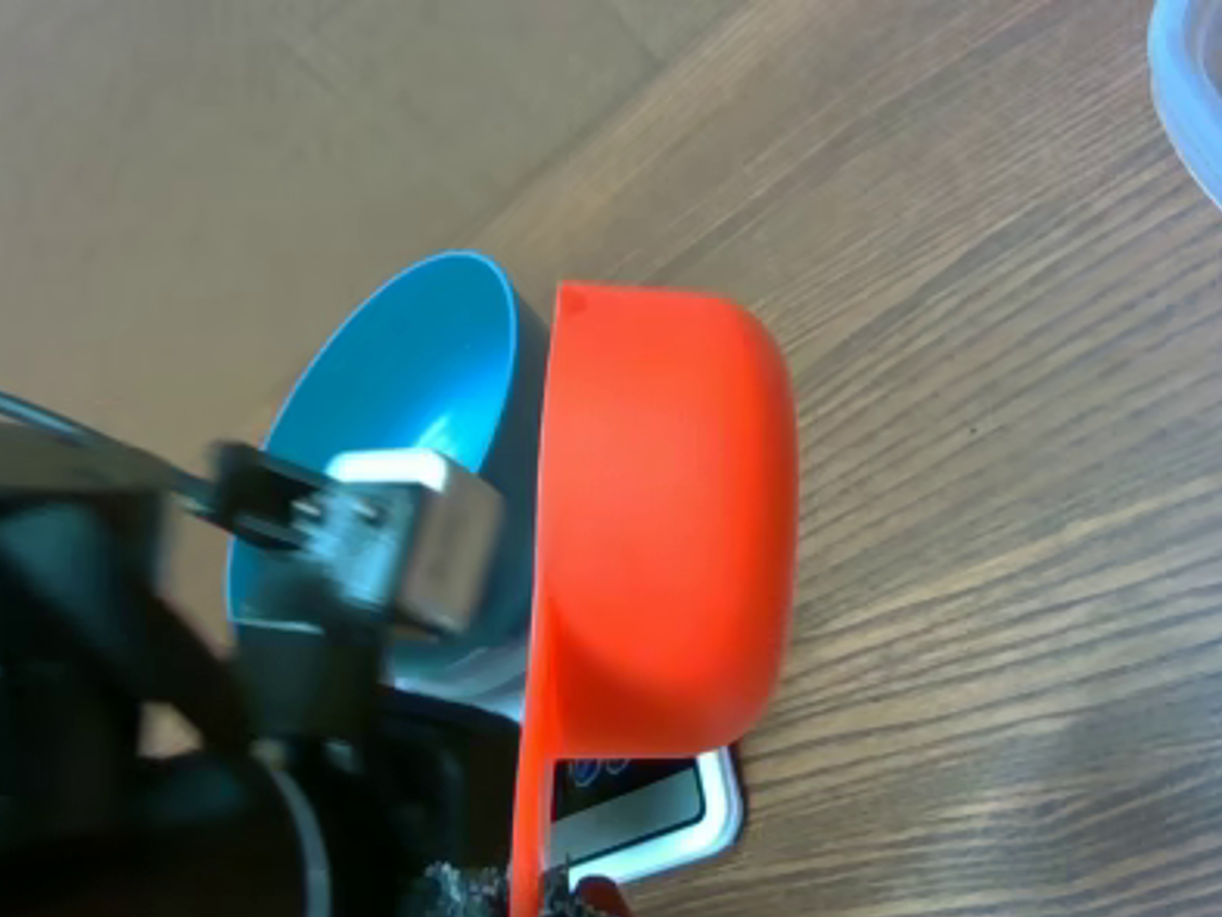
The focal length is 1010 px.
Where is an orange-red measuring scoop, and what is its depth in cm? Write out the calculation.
Location: (660, 511)
Endpoints: (535, 612), (783, 629)
Size in pixels = sqrt((783 - 535)^2 + (629 - 612)^2) = 249 px
Actual size ≈ 2.5 cm
Depth = focal length * actual size / size in pixels = 1010 * 2.5 / 249 = 10.1 cm
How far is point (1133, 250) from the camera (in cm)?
30.2
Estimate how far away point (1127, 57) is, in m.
0.333
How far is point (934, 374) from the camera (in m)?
0.334
